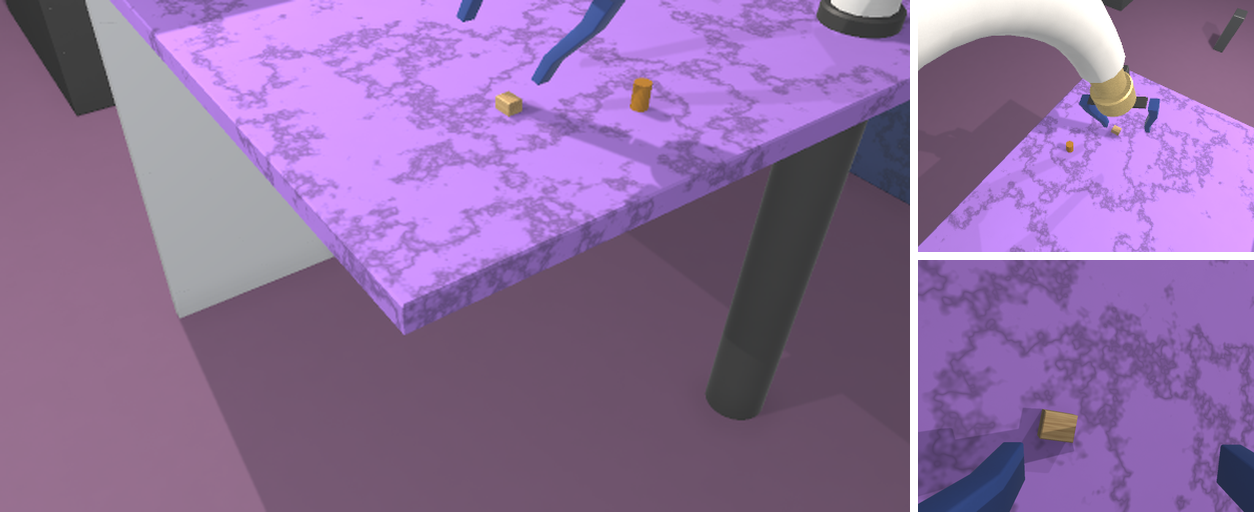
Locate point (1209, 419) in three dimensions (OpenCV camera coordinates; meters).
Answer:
(0.100, 0.026, 0.186)

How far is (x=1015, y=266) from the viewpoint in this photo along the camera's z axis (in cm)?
14.2

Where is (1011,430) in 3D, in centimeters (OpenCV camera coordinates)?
(-4.5, 2.7, 13.8)

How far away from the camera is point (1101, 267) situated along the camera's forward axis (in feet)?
0.524

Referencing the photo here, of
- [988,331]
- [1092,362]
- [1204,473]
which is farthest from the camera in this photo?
[1204,473]

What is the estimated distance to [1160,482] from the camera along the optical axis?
17.0 centimetres

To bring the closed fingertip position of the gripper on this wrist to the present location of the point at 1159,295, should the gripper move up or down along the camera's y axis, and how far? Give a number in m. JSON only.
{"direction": "up", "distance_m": 0.103}

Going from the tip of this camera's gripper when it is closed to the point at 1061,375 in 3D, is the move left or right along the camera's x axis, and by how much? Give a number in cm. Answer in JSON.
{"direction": "left", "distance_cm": 3.2}

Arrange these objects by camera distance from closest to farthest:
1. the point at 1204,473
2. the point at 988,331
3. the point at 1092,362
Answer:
the point at 988,331, the point at 1092,362, the point at 1204,473

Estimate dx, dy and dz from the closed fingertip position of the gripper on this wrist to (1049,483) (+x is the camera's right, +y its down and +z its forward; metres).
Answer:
(-0.039, 0.026, 0.041)

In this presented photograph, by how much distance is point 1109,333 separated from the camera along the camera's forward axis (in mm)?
160

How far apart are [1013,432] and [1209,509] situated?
0.541 feet

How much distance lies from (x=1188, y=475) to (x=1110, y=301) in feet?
0.469

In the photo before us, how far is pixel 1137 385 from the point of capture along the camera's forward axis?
0.166 meters

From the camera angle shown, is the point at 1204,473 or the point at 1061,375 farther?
the point at 1204,473

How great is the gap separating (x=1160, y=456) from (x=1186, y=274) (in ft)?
0.466

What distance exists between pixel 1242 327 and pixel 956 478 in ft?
0.795

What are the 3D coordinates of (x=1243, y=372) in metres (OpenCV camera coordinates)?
(0.135, -0.012, 0.199)

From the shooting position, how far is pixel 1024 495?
0.140 metres

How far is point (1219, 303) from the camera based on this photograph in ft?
0.633

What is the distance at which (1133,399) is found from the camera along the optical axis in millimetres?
165

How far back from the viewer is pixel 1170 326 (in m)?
0.176

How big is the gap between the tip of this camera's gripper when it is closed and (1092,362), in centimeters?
7.4

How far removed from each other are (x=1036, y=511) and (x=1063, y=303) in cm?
13.2

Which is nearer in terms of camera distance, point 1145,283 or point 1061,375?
point 1061,375
